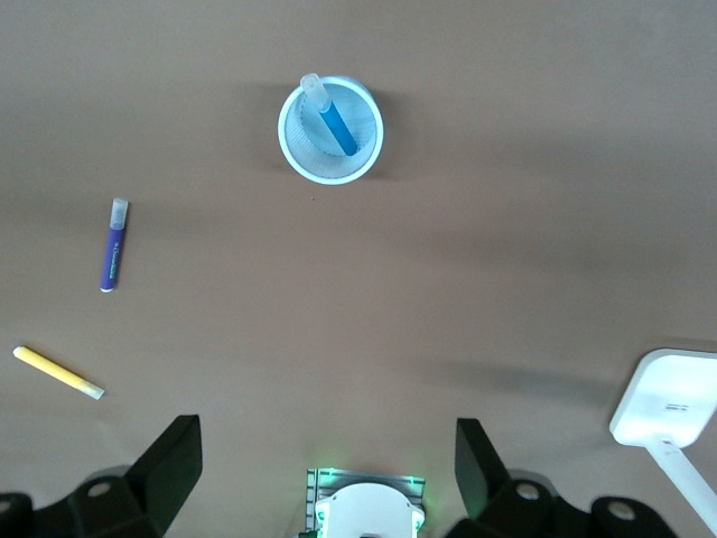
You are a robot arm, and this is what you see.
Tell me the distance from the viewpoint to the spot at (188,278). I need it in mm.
Approximately 558 mm.
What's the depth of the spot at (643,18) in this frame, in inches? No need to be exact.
Approximately 16 in.
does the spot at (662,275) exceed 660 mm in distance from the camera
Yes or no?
No.
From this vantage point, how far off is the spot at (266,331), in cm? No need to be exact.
Approximately 59 cm.
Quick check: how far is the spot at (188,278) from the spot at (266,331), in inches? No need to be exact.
Approximately 5 in.
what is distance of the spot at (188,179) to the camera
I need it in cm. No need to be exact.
Approximately 50 cm.
